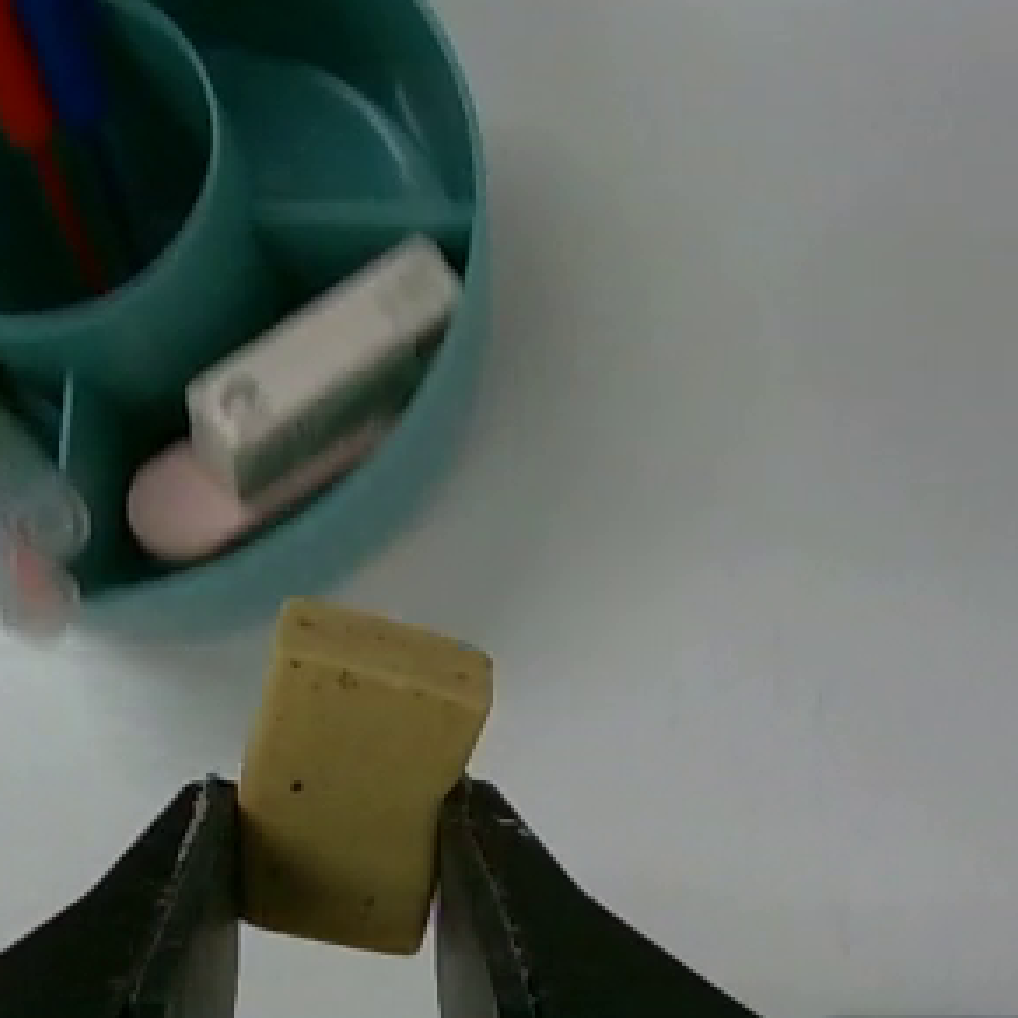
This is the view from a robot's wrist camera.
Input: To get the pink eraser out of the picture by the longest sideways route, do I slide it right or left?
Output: right
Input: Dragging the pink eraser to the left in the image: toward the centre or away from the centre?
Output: away from the centre
